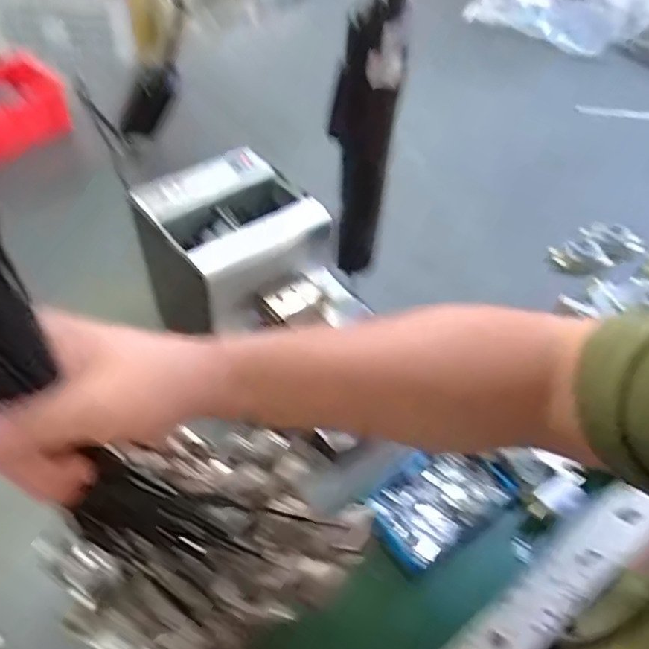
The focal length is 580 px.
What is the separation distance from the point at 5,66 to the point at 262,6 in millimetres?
1500

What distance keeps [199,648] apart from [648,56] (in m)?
1.03

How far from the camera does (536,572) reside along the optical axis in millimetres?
470

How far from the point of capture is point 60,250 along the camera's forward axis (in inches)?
32.05

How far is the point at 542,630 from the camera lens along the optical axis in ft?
1.45

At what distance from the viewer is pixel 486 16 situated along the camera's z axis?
3.240 ft

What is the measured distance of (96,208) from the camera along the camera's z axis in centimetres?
82.6

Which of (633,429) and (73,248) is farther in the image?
(73,248)

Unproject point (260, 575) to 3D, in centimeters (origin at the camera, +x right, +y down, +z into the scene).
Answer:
(-3.9, 15.4, 35.0)

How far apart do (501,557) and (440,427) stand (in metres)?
0.20

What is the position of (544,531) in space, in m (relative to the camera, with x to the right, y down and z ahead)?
(0.179, 0.171, 0.490)

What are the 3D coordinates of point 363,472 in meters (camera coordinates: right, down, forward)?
(0.032, 0.126, 0.493)

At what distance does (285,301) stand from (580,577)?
1.038 feet

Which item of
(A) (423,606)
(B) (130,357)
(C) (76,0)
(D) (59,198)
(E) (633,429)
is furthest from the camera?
(C) (76,0)

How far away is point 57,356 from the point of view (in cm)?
23.8

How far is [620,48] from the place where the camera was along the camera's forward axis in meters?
0.97

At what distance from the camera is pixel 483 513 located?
47.7cm

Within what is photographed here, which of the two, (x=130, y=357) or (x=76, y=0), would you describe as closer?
(x=130, y=357)

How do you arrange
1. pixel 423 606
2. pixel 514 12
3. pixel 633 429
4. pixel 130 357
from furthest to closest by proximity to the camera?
pixel 514 12 → pixel 423 606 → pixel 633 429 → pixel 130 357

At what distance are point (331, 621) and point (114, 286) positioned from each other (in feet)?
1.93

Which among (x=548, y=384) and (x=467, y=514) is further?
(x=467, y=514)

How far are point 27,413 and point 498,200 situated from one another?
118.4 centimetres

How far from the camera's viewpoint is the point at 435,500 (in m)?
0.49
